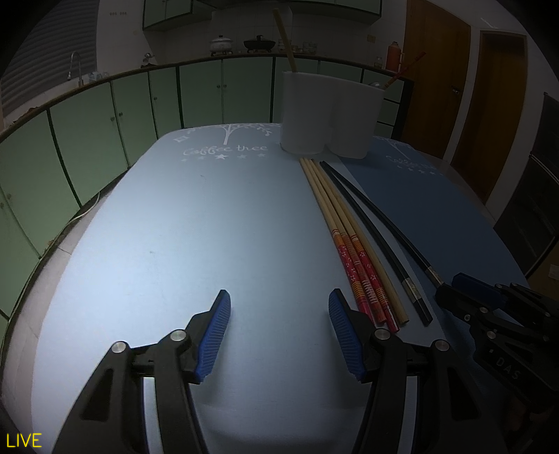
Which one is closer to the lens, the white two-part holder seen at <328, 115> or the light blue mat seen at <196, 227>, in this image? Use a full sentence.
Between the white two-part holder seen at <328, 115> and the light blue mat seen at <196, 227>, the lens is nearest to the light blue mat.
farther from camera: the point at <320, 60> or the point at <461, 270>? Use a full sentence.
Of the point at <320, 60> and the point at <461, 270>, the one with the larger depth is the point at <320, 60>.
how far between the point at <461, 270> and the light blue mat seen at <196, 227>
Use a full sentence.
The 3D distance between the point at <461, 270> and the light blue mat seen at <196, 227> comes to 26.4 centimeters.
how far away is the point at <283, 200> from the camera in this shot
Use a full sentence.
Along the camera's viewing axis, the point at <283, 200> is 21.4 centimeters out.
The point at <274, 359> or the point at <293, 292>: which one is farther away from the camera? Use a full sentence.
Of the point at <274, 359> and the point at <293, 292>, the one sitting further away is the point at <293, 292>.
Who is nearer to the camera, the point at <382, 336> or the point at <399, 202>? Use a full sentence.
In the depth comparison of the point at <382, 336> and the point at <399, 202>, the closer one is the point at <382, 336>.
